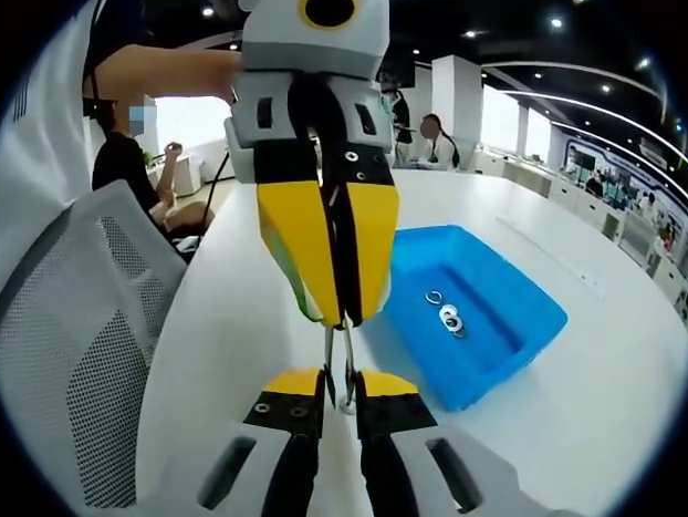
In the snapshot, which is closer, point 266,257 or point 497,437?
point 497,437

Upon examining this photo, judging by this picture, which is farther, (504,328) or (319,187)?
(504,328)

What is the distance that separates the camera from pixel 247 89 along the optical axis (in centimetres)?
8.5

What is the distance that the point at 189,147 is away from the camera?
3.290 meters

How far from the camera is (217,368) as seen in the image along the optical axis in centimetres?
14.9

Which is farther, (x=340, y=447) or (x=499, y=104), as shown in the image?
(x=499, y=104)

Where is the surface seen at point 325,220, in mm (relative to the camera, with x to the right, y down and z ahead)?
(-6, -12, 74)

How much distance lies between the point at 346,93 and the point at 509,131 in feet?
19.603

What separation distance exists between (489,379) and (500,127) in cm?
575.8

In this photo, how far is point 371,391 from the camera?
83mm

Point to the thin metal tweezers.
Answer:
[330,351]

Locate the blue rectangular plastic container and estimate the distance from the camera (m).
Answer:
[490,382], 0.093 m

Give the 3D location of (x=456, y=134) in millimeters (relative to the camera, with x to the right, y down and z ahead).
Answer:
(1987, -2213, 3386)

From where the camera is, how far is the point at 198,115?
9.954 ft

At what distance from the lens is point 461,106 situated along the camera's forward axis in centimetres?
311.7

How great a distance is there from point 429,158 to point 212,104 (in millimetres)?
3745

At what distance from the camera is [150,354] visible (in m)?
0.169

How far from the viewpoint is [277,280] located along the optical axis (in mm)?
246

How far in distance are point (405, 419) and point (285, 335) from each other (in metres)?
0.139
